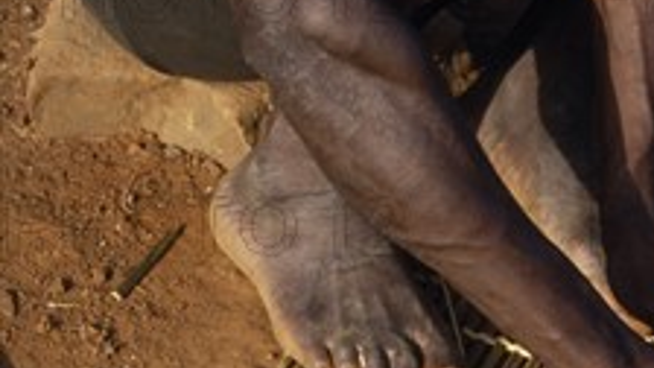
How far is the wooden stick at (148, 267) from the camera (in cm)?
294.7
